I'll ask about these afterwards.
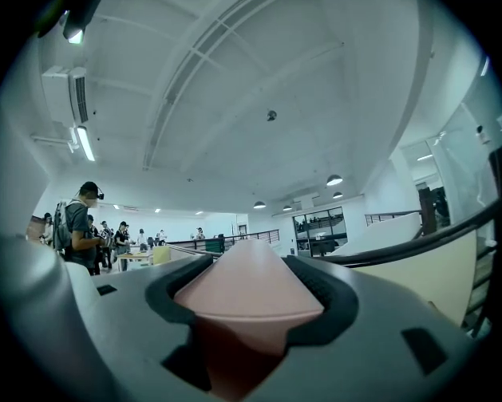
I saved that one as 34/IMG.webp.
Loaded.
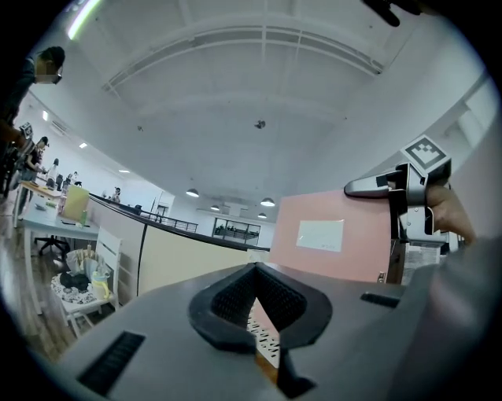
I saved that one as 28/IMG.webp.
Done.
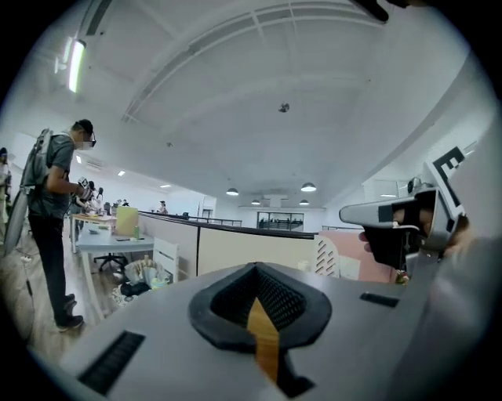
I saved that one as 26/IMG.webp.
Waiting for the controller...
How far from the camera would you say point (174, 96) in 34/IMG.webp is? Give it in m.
1.48 m
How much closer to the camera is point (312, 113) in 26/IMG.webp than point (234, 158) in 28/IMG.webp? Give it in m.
1.81 m
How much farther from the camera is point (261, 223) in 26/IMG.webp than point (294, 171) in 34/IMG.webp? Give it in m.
3.15 m
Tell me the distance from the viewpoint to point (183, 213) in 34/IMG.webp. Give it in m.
6.26 m
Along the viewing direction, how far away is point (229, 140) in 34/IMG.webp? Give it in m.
2.98 m
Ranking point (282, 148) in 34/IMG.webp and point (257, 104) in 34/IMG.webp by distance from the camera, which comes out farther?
point (282, 148) in 34/IMG.webp
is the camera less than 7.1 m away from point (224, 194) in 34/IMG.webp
yes
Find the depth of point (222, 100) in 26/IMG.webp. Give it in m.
2.08 m
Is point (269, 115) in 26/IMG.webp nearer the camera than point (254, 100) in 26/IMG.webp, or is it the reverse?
point (254, 100) in 26/IMG.webp
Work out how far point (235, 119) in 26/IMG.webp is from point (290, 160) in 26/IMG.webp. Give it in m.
2.62 m
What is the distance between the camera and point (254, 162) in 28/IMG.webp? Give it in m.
4.05 m
